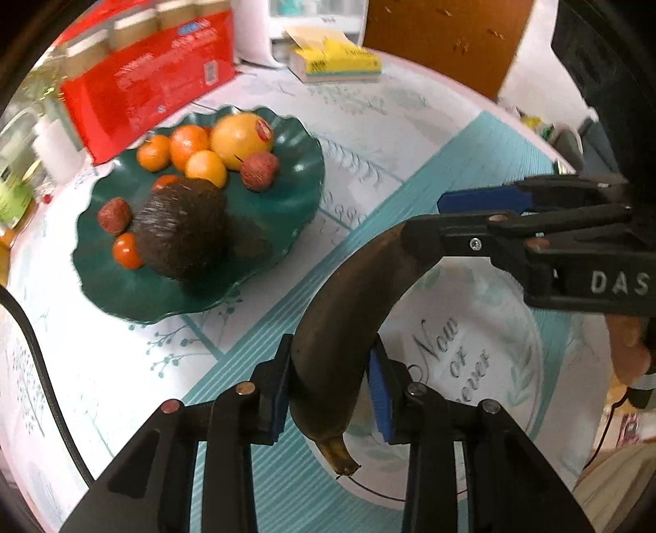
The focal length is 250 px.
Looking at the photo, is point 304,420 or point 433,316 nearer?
point 304,420

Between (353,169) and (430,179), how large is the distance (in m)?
0.078

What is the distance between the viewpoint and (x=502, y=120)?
0.344m

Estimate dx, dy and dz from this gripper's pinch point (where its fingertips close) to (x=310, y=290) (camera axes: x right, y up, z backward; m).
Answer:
(-0.010, 0.027, -0.033)

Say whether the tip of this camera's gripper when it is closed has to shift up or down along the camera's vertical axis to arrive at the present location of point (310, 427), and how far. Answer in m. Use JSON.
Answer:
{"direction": "down", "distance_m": 0.027}

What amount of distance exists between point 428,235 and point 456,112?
14.98 inches

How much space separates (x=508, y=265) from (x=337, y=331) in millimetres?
66

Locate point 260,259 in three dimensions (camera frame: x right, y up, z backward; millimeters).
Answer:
(-40, 11, -152)

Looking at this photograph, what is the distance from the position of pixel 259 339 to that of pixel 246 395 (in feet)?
0.253

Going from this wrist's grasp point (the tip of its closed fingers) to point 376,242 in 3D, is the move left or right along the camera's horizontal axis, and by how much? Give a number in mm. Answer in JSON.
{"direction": "right", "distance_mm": 22}

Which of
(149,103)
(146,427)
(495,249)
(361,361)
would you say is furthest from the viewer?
(149,103)

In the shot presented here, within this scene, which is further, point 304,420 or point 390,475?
point 390,475

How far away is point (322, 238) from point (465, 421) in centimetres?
14.9

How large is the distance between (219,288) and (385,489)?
16.1 cm

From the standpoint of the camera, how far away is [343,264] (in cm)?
10.7

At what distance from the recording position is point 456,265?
18.1 centimetres

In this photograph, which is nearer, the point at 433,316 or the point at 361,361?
the point at 361,361

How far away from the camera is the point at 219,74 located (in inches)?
11.17

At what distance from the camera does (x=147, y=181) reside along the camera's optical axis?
0.196 meters

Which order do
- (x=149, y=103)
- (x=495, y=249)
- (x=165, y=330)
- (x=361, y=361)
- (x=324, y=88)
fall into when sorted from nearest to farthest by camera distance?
(x=495, y=249) < (x=361, y=361) < (x=165, y=330) < (x=149, y=103) < (x=324, y=88)

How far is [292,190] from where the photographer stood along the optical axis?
186 mm

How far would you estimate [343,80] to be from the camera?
316mm

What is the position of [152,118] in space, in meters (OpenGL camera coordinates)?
(-0.247, 0.226, -0.238)

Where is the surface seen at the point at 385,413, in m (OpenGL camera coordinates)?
(0.019, -0.044, -0.072)

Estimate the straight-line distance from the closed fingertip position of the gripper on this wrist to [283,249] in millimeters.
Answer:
60

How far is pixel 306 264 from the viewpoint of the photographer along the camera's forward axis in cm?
17.2

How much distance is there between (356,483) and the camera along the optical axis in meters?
0.112
